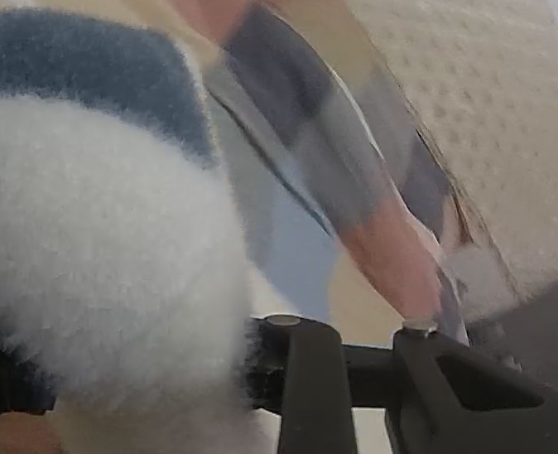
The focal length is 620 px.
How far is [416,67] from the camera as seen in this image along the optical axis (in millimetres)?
1160

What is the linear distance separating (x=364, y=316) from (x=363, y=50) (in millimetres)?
468

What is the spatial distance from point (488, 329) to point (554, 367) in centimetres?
32.6

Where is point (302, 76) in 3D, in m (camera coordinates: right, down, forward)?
(0.036, -0.208, 0.859)

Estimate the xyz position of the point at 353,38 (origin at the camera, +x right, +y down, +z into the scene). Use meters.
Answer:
(0.137, -0.323, 1.054)

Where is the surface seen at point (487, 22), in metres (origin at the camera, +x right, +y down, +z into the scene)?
(0.418, -0.374, 1.117)

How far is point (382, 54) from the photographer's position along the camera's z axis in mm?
1143

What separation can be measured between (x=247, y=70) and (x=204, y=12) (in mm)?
98

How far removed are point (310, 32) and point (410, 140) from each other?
0.300m

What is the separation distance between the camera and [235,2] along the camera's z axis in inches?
32.52

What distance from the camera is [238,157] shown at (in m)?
0.754

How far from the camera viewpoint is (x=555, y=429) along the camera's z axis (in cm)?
7.4

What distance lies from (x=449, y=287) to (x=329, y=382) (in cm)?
108.3

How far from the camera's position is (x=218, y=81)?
766 mm

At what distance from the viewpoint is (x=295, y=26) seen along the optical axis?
0.965 m

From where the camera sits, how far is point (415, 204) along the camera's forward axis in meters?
1.128

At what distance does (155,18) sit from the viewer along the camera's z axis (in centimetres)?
70.4
